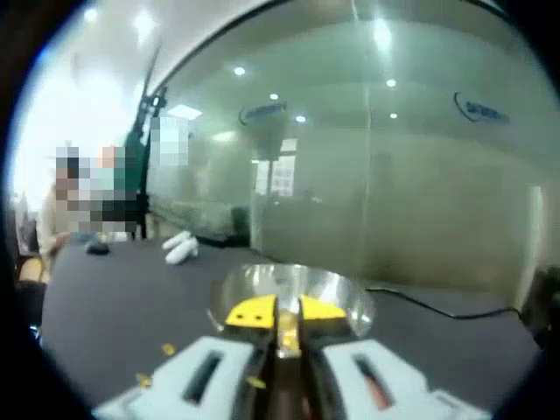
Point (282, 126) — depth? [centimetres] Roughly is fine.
60
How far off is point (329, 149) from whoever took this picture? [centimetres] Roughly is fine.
52
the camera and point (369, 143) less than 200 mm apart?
no
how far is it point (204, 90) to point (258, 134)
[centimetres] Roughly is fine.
69
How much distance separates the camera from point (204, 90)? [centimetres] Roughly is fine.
90
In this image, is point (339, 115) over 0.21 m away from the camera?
yes
